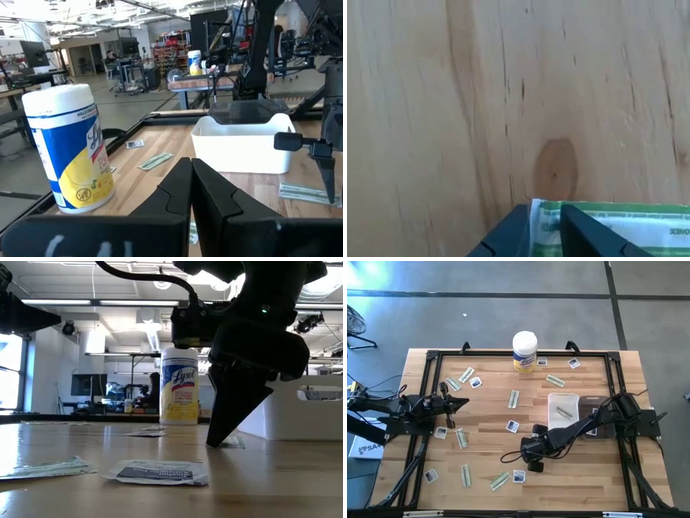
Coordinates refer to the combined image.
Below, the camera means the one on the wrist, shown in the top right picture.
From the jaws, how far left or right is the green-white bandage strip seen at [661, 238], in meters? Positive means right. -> 0.043
